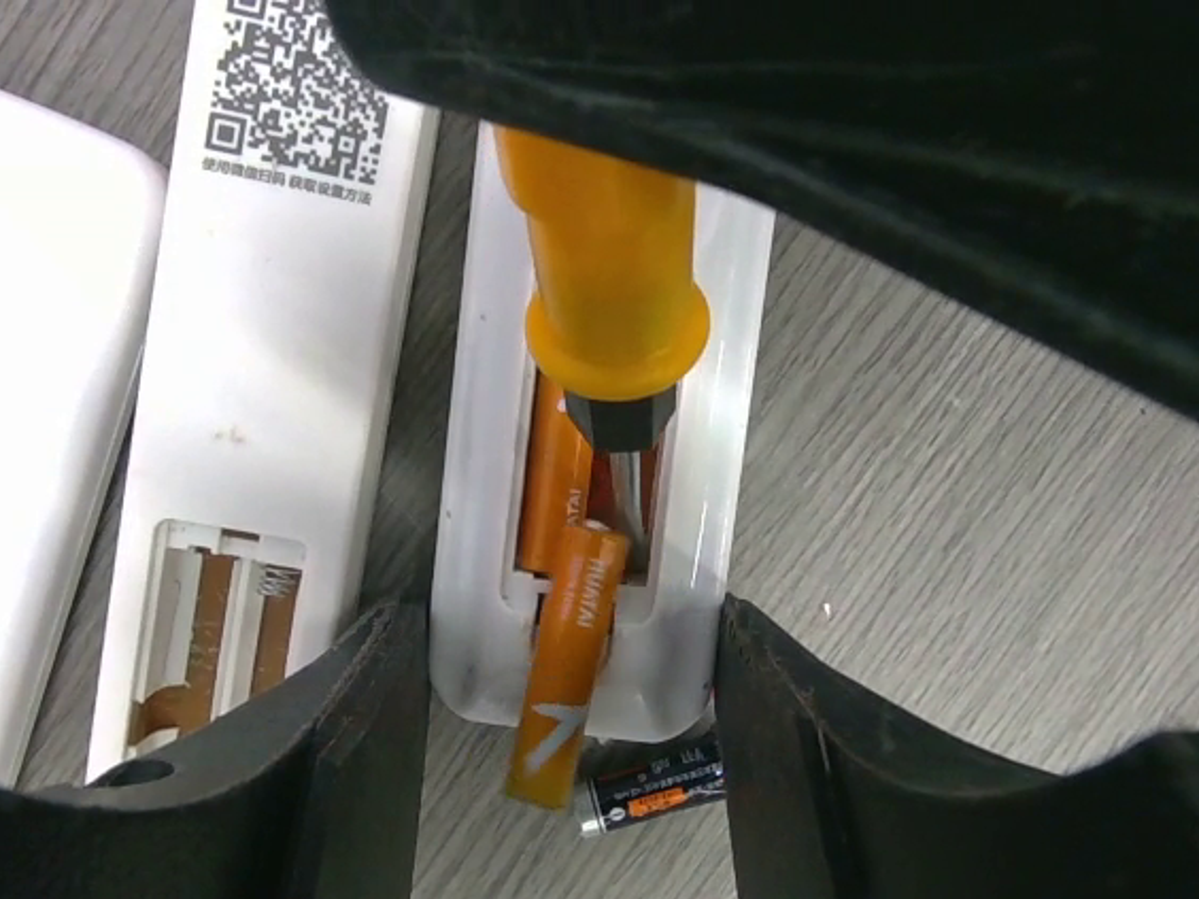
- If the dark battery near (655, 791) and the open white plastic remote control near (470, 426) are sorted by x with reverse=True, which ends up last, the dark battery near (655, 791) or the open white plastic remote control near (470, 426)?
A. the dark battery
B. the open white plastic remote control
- B.
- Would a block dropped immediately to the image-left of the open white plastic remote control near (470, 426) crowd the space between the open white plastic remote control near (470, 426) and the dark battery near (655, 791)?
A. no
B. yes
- A.
